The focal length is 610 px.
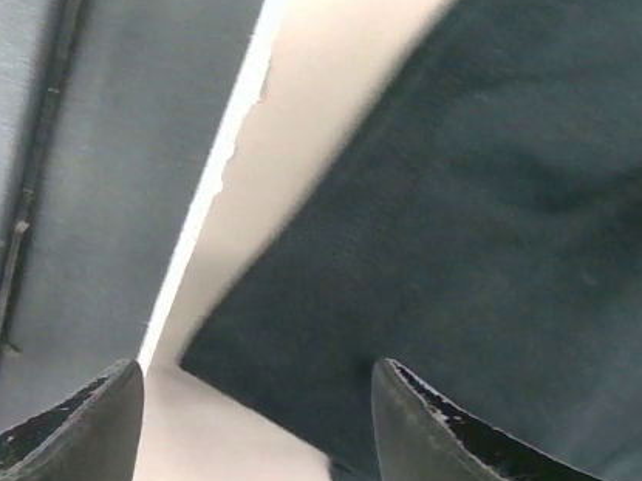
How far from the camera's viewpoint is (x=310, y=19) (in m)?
0.135

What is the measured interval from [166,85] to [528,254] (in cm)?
10.2

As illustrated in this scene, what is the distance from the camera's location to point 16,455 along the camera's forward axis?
8.3 centimetres

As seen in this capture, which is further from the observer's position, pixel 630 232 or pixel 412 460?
pixel 630 232

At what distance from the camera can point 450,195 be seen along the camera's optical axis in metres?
0.155

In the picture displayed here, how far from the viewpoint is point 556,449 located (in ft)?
0.640

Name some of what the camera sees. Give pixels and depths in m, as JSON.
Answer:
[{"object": "black shirt", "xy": [549, 198], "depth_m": 0.161}]

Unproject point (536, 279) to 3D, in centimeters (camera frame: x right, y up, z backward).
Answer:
(5.8, -1.1, -17.0)

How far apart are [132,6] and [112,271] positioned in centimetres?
6.3

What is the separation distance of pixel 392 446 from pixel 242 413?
60 mm

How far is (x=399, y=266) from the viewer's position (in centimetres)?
16.0

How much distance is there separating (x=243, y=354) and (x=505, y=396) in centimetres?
8.1

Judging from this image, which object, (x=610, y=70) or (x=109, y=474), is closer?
(x=109, y=474)

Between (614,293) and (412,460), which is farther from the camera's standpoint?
(614,293)

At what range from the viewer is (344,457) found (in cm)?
18.1

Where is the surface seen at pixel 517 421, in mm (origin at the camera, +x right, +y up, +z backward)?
(61, -56, -188)

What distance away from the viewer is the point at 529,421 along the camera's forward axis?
0.189 meters

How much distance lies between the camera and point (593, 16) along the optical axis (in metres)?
0.146
